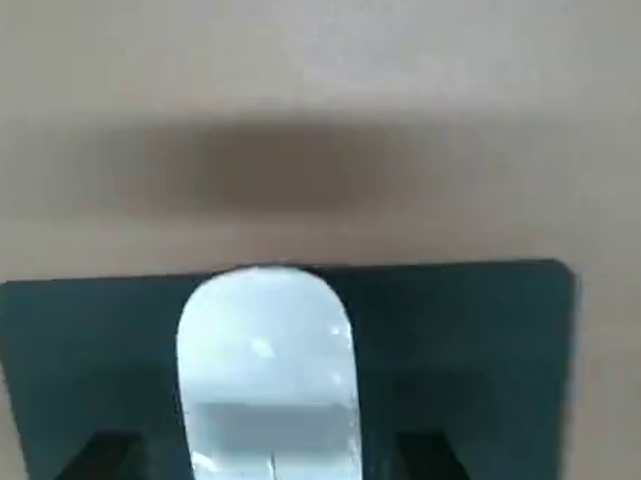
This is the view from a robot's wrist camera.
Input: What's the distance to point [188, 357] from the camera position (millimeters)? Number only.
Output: 173
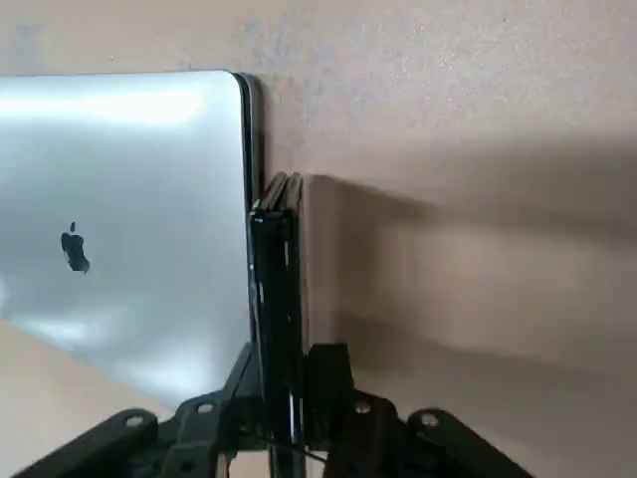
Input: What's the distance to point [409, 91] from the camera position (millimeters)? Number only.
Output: 142
